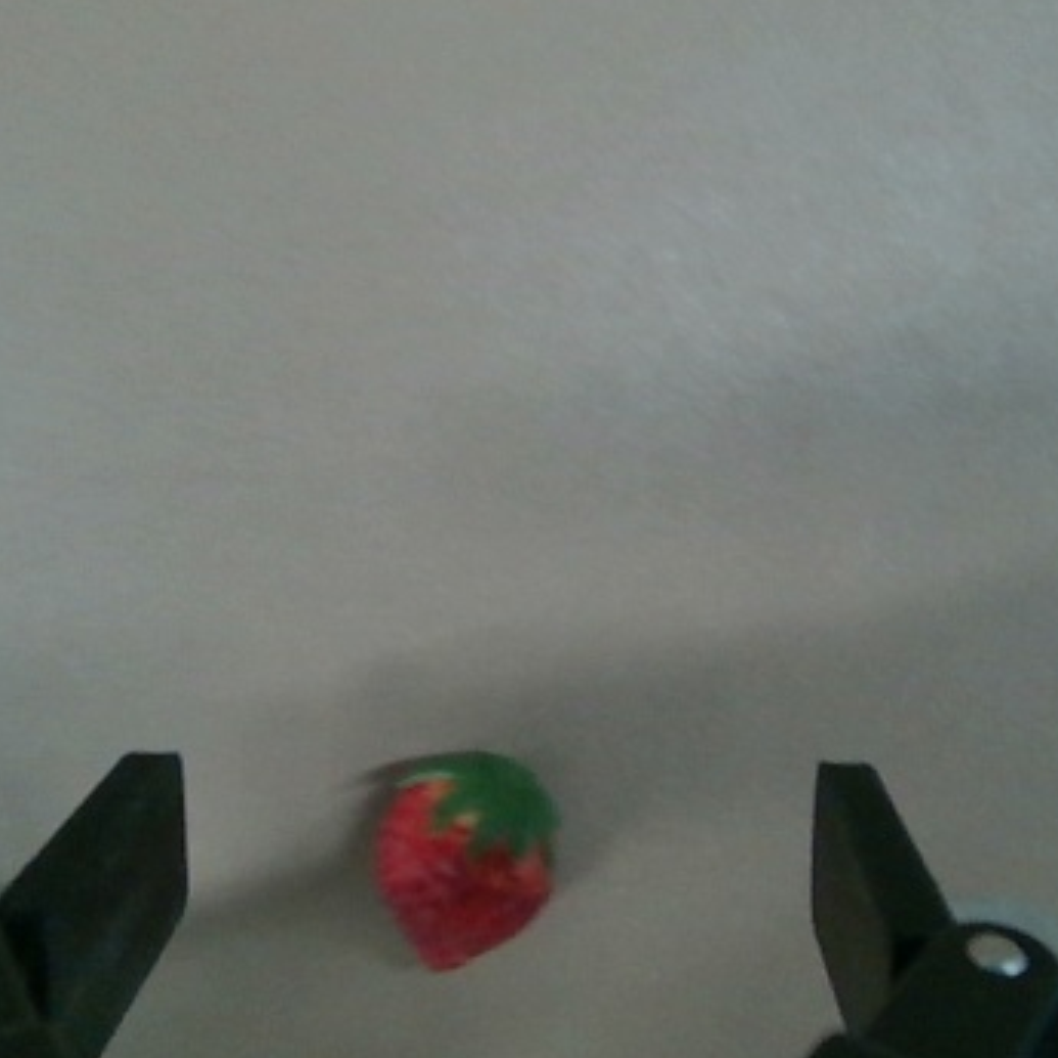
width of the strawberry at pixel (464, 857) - 3.1 cm
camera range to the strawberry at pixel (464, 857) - 19.4 cm
